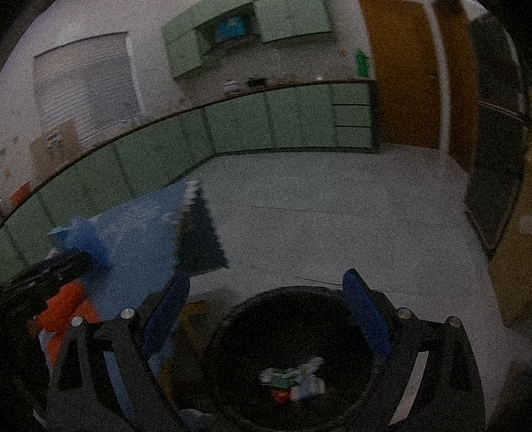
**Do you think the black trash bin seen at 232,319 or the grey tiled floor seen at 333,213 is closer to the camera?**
the black trash bin

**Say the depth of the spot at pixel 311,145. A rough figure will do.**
2.1 meters

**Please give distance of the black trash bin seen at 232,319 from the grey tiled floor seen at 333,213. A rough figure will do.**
0.9 meters

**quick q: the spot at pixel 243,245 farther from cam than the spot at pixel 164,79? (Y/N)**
N

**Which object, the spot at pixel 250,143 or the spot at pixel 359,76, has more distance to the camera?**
the spot at pixel 250,143

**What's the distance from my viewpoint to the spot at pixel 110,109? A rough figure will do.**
1.6 meters

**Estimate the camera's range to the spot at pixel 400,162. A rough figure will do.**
1.6 meters

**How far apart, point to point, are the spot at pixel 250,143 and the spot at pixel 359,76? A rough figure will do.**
1.5 meters

